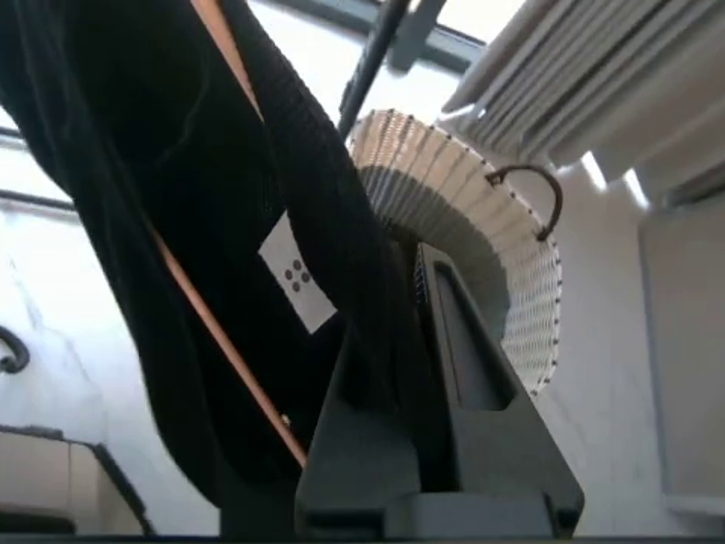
(1) i need the depth for pixel x=639, y=38
a) 104.8cm b) 10.0cm c) 21.9cm d) 47.9cm
Solution: a
(2) i need the depth for pixel x=49, y=233
a) 158.7cm b) 101.9cm
Solution: b
(3) i need the depth for pixel x=609, y=58
a) 111.1cm b) 51.0cm
Solution: a
(4) i need the depth for pixel x=70, y=491
a) 37.1cm b) 285.3cm c) 73.2cm d) 144.5cm
Solution: c
